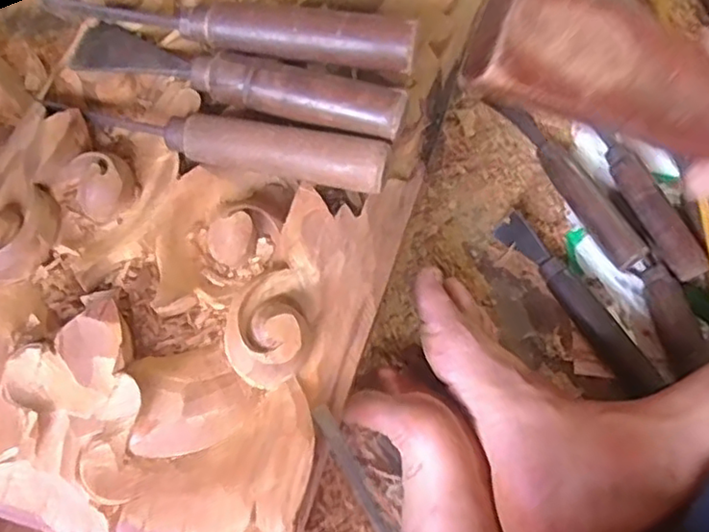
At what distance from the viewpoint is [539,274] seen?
1.792ft

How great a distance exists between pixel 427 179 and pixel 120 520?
379 millimetres

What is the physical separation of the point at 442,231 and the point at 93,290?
12.30 inches

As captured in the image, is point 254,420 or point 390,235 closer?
point 254,420

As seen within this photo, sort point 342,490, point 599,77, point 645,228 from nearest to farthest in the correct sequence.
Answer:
point 599,77, point 342,490, point 645,228

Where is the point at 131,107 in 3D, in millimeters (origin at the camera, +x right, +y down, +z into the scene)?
(-137, -97, 393)

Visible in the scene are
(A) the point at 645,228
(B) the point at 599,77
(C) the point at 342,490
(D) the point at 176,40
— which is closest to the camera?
(B) the point at 599,77

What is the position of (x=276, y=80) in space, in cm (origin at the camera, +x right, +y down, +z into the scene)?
(-4.2, -10.0, 35.1)

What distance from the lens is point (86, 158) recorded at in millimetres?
358

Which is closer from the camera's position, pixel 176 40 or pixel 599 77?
pixel 599 77

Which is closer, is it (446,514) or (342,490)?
(446,514)

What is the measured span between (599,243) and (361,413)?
25.7cm

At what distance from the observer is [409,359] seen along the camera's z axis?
0.511 metres

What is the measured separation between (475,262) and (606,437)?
188 mm

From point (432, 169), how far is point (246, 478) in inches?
13.57

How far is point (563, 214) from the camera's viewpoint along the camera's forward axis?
1.868 feet

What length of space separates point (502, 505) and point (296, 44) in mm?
315

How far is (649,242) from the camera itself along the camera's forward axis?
545 mm

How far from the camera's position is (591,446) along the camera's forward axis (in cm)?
40.9

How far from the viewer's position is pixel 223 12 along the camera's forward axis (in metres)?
0.362

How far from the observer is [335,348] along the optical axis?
35.7cm

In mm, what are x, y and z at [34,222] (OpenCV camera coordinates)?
(-171, -23, 339)

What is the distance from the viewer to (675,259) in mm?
537
